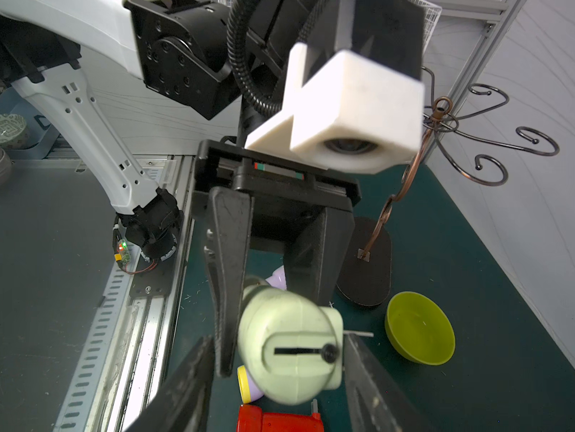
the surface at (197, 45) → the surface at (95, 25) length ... 0.114 m
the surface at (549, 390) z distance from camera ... 0.458 m
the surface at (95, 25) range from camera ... 0.201 m
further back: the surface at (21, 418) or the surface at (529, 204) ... the surface at (529, 204)
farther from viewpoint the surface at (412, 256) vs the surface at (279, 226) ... the surface at (412, 256)
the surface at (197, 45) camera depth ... 0.173 m
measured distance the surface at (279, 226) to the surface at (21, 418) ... 0.478 m
